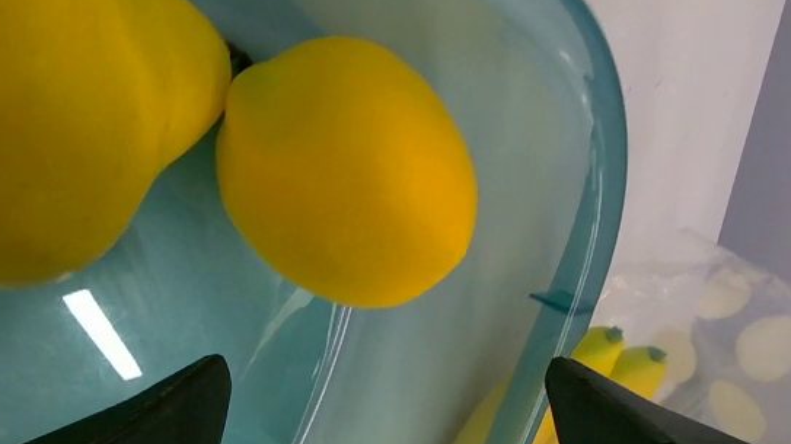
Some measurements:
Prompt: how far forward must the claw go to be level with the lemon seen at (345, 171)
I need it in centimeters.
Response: Approx. 3.0 cm.

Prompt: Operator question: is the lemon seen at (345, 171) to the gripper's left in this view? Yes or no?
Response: yes

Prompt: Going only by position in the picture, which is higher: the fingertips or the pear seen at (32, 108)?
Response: The pear seen at (32, 108).

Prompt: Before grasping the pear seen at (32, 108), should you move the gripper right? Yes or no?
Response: no

